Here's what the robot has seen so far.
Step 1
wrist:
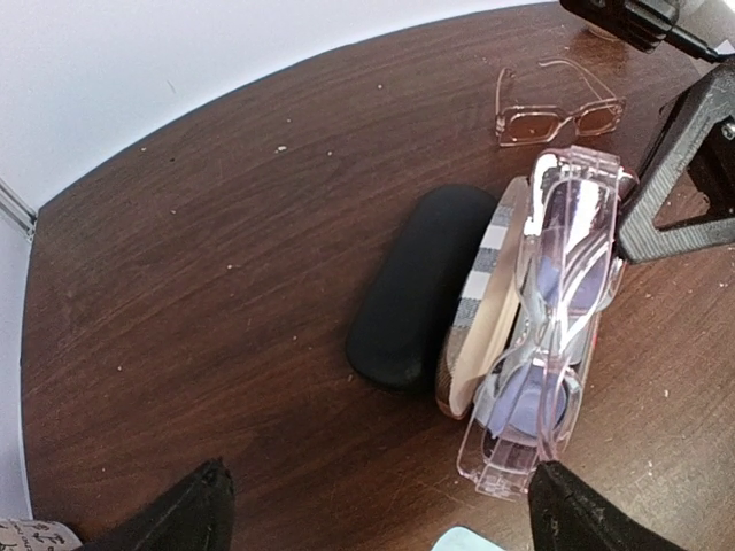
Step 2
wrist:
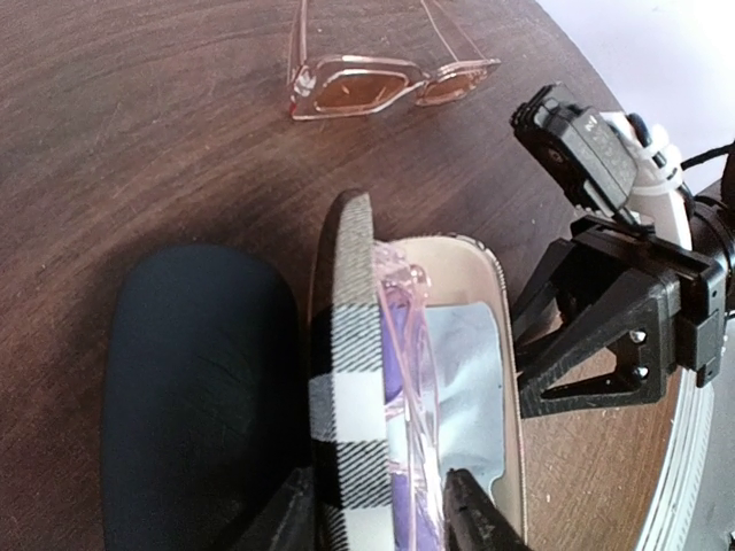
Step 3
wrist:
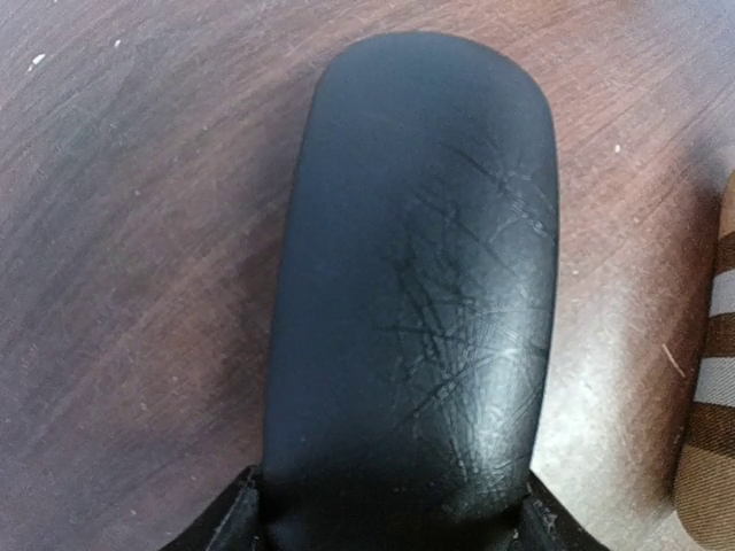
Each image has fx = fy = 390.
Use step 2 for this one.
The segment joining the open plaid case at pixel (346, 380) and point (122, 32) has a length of 20.9 centimeters.
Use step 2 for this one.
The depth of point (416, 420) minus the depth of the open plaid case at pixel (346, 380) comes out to 3.8 centimeters.
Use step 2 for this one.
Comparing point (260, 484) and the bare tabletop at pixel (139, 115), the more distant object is the bare tabletop at pixel (139, 115).
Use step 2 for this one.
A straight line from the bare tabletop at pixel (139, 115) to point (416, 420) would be 17.2 centimeters long.
